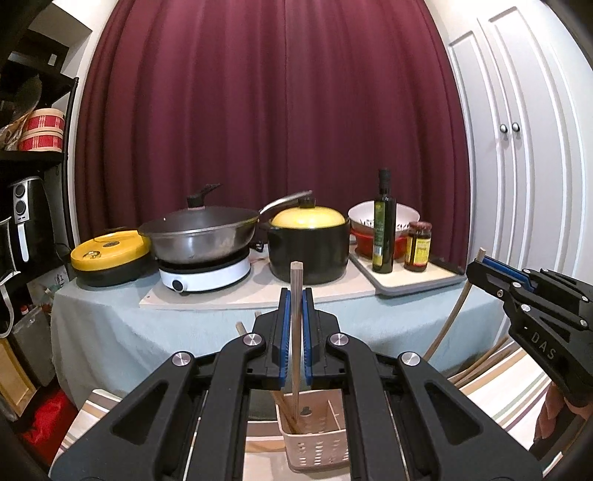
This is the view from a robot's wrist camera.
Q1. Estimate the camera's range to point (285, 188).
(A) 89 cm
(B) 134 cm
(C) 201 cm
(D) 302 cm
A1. A

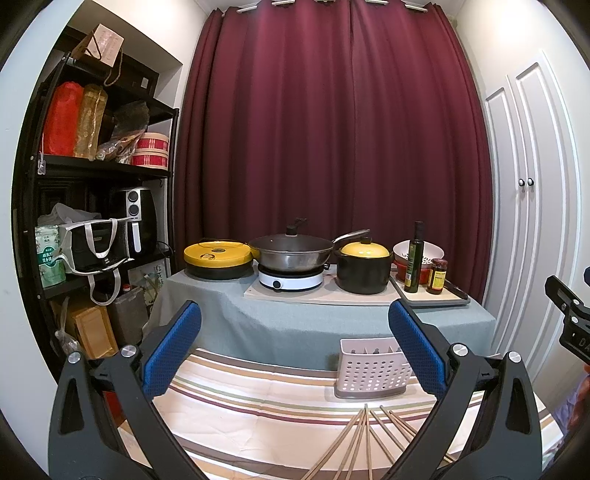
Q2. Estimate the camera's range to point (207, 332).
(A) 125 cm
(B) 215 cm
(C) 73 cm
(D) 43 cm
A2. C

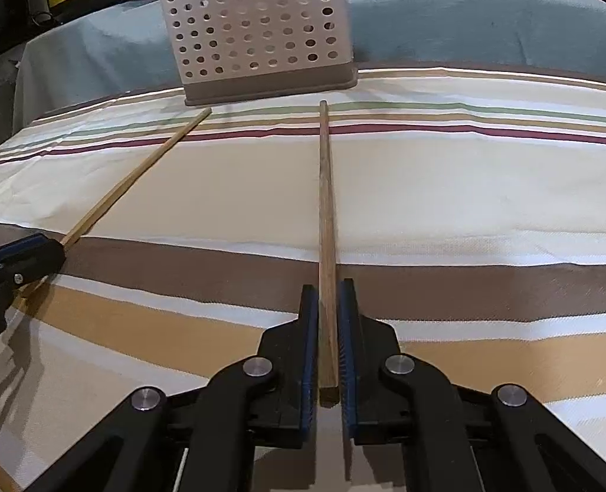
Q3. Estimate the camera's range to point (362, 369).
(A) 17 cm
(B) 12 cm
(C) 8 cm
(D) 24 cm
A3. C

